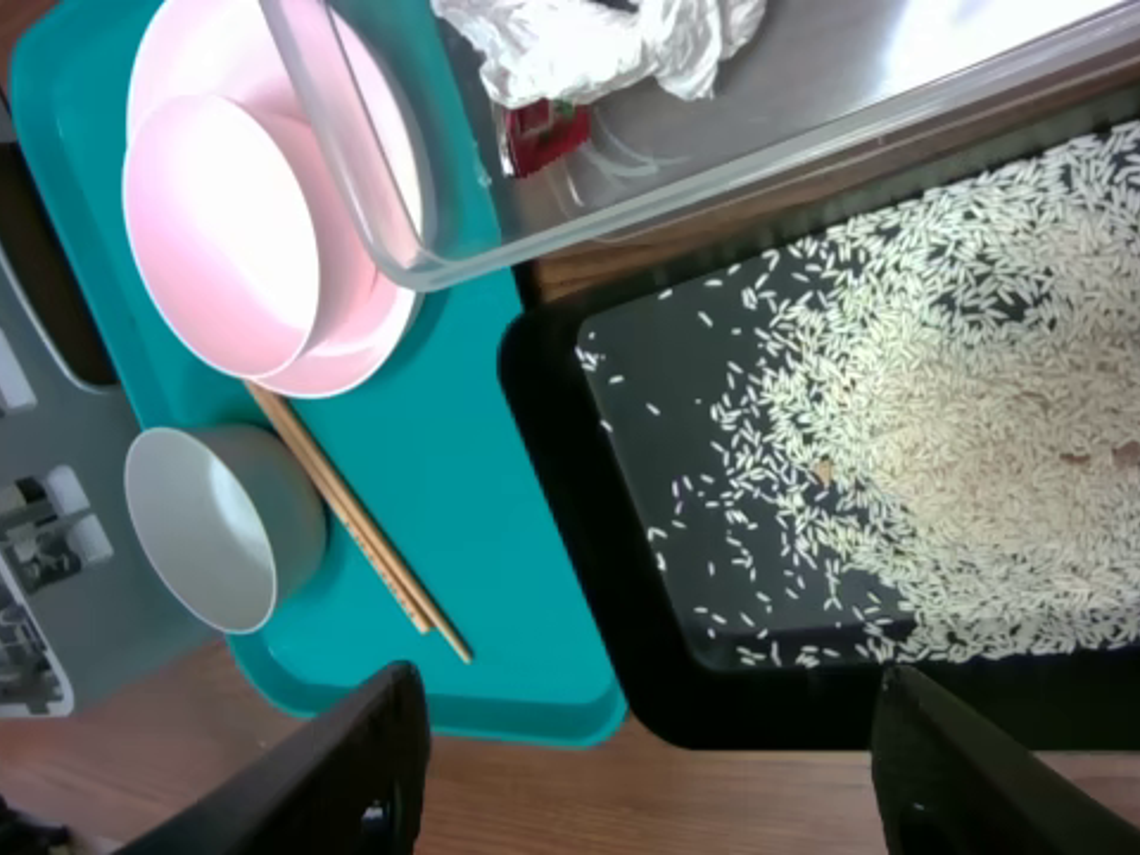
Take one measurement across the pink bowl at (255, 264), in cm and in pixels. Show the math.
Actual size ≈ 12.4 cm
Edge pixels: (177, 97), (297, 358)
Size in pixels = sqrt((297 - 177)^2 + (358 - 97)^2) = 287 px
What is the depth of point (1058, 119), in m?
0.219
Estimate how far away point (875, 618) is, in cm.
29.9
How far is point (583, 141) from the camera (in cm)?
27.6
